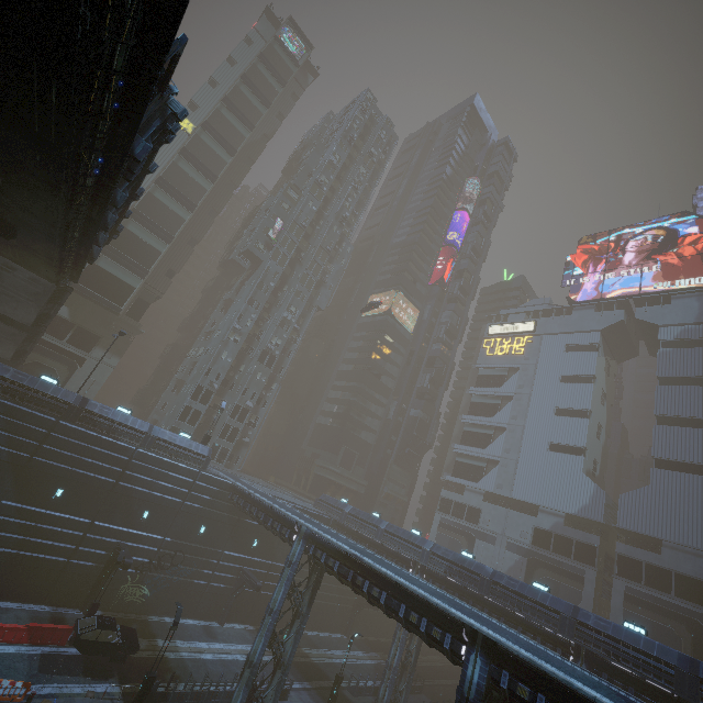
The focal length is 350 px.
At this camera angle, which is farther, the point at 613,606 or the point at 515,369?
the point at 515,369

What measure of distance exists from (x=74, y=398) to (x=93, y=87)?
27.9 metres

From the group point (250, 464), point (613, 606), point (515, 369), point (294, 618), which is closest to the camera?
point (294, 618)

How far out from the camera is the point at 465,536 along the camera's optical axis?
186 ft

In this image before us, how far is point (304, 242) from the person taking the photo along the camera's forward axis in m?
60.9

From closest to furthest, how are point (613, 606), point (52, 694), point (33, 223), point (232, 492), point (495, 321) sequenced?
point (33, 223), point (52, 694), point (232, 492), point (613, 606), point (495, 321)

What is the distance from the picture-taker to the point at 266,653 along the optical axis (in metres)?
31.9

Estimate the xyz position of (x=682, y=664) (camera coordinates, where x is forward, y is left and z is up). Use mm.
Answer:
(20422, -19241, -18156)

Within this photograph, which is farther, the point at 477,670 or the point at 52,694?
the point at 52,694

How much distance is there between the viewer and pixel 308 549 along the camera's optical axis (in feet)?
79.5

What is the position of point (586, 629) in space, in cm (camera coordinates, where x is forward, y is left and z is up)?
(2355, -1571, -1865)

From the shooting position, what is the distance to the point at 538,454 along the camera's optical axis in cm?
5569

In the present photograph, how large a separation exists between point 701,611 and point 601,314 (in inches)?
1632

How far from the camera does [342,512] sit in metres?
42.7

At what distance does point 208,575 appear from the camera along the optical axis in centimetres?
3328

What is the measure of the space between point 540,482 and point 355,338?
4305cm

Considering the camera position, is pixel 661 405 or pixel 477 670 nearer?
pixel 477 670

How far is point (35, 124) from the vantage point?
29.6 feet

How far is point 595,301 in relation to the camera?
6200 cm

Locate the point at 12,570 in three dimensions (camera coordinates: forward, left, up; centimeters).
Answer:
(2481, 2392, -1547)

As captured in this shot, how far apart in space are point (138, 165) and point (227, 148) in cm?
4988

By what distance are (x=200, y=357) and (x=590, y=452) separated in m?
60.1

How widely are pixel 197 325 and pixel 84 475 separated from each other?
38.9m
